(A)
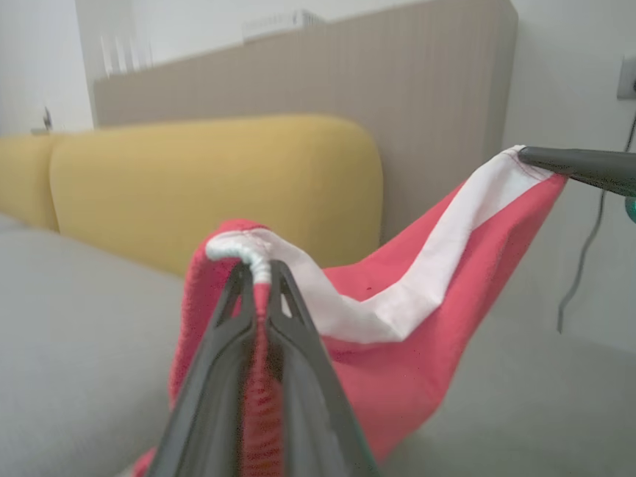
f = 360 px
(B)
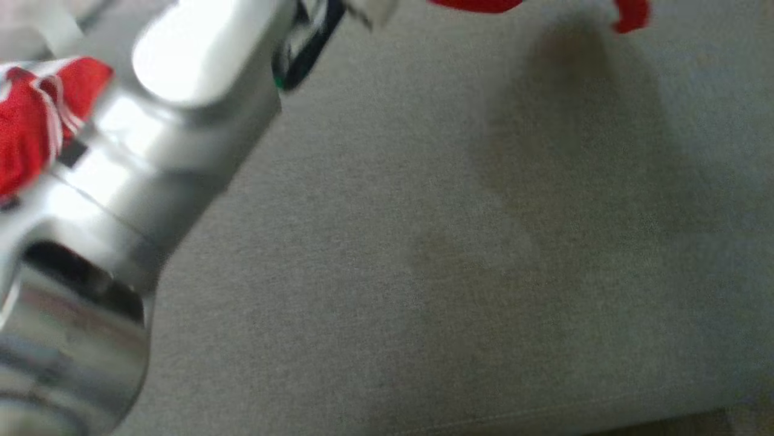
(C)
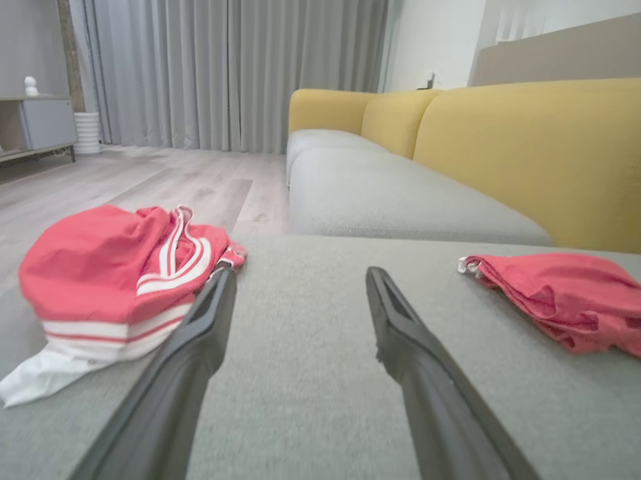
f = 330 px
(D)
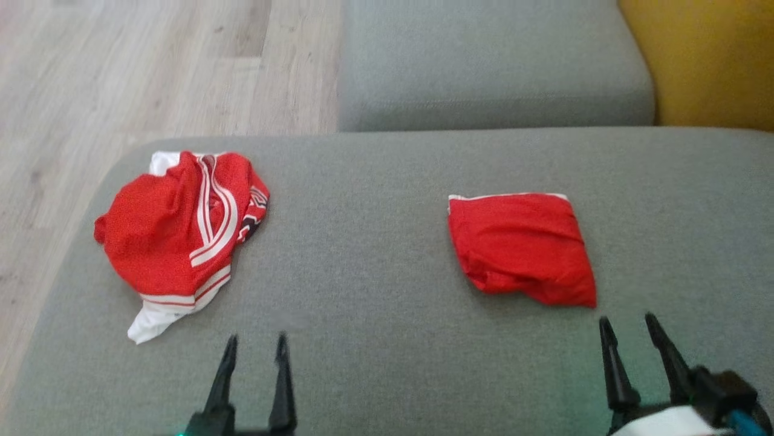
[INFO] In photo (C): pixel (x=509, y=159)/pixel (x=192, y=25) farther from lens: pixel (x=192, y=25)
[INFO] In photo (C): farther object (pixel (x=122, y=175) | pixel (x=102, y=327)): pixel (x=122, y=175)
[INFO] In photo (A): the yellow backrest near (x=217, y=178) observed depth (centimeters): 71.5
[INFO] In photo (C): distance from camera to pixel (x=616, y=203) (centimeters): 68.9
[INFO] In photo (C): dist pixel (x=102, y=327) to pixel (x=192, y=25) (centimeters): 393.2
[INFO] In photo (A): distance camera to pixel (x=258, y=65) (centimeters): 98.7
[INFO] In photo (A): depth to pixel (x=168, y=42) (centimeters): 152.6
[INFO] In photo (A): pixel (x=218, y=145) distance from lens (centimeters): 72.3
